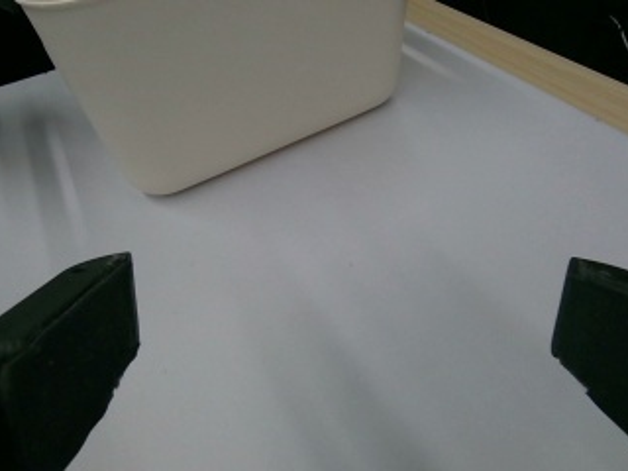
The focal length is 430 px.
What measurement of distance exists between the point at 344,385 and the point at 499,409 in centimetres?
7.5

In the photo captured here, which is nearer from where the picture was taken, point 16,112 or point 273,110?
point 273,110

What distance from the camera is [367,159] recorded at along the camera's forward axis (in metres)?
0.34

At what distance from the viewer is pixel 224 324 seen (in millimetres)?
250

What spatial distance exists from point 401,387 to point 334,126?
22.7 centimetres

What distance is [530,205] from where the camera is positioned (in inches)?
11.58

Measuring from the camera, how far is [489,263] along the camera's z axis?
0.867ft

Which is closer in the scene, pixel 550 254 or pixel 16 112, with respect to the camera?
pixel 550 254

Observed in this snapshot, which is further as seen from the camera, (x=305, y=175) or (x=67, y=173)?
(x=67, y=173)

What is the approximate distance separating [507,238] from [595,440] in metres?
0.12

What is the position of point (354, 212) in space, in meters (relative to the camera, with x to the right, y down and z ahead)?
(0.028, -0.016, 0.300)

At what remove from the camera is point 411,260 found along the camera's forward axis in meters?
0.27

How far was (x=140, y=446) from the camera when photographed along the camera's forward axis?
21.0 centimetres

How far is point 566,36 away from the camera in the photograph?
1.31 meters

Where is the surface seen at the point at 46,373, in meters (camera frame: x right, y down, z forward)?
(-0.038, 0.020, 0.059)

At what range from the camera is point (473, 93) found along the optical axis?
1.262ft

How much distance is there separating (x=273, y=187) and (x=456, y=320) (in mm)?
161

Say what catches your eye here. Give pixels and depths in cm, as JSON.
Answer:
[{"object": "bin", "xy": [230, 79], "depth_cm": 27.5}]
